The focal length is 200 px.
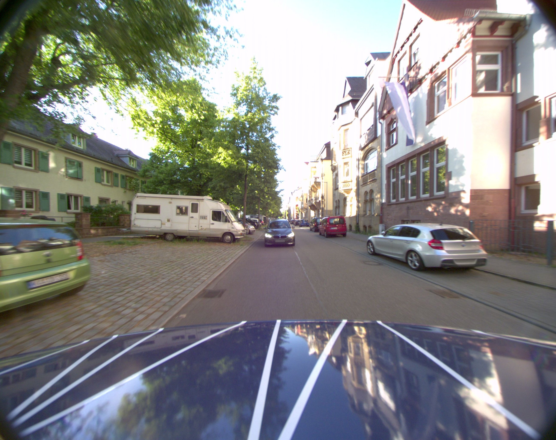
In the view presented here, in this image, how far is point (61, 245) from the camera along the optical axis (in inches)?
134

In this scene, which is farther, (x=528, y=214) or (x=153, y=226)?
(x=153, y=226)

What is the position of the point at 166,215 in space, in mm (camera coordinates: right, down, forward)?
(-6882, -432, 11891)

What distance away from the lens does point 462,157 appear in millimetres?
8168

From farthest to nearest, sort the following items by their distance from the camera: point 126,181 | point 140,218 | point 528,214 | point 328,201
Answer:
1. point 328,201
2. point 126,181
3. point 140,218
4. point 528,214

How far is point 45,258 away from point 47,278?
0.32 meters

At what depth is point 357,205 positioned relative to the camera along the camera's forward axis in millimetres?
18926

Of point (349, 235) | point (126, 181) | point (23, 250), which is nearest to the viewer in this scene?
point (23, 250)

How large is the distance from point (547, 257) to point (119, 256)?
1600 cm

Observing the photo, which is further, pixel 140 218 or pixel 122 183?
pixel 122 183

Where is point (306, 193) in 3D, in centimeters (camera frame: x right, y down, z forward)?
(712, -736, 5019)

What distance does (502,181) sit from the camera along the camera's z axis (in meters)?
7.89

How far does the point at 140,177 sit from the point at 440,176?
27822 mm

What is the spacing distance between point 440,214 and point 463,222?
122 cm

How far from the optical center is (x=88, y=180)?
1668 cm

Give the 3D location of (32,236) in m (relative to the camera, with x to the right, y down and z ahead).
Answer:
(-3.83, 0.21, 3.03)

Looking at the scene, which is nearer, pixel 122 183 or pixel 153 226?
pixel 153 226

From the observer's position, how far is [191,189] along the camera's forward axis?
21.0m

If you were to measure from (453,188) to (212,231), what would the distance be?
12436 millimetres

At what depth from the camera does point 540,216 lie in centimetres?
703

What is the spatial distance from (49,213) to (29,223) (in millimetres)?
2117

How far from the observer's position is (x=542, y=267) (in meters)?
5.75

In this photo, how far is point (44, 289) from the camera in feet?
9.87
